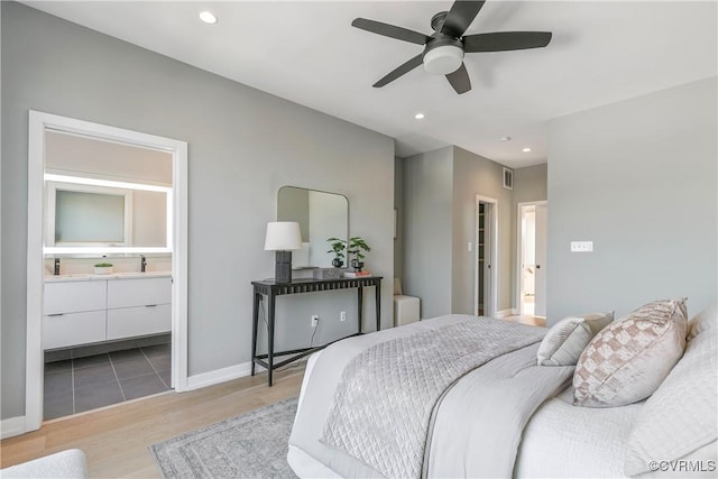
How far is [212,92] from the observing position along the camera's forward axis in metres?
2.94

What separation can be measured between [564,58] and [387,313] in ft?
10.6

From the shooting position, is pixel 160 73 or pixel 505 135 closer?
pixel 160 73

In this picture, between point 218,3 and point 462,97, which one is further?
point 462,97

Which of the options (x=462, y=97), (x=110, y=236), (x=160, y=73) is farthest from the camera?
(x=110, y=236)

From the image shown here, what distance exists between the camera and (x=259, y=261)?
322 cm

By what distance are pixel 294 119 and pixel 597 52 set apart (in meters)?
2.64

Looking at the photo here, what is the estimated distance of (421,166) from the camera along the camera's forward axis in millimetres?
5273

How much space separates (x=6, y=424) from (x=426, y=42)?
3455 millimetres

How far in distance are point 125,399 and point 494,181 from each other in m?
5.60

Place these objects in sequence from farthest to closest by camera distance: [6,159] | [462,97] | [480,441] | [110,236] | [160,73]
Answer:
[110,236]
[462,97]
[160,73]
[6,159]
[480,441]

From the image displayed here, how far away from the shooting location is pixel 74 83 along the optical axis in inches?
90.8

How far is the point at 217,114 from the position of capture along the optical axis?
296 centimetres

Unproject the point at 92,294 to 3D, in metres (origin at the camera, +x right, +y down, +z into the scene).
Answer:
(-2.77, 0.57, 3.50)

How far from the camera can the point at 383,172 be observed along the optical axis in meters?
4.38

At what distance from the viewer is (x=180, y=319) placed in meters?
2.73

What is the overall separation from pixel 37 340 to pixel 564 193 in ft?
15.6

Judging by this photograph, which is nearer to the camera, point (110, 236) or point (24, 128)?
point (24, 128)

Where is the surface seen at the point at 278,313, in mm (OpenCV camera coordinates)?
(-798, 737, 3354)

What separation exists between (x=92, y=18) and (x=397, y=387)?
2.97 metres

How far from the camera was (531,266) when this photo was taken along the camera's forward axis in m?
7.54

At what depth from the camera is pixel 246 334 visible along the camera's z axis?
3125mm

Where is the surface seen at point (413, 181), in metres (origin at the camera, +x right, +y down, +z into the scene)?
(0.87, -0.93, 5.38)
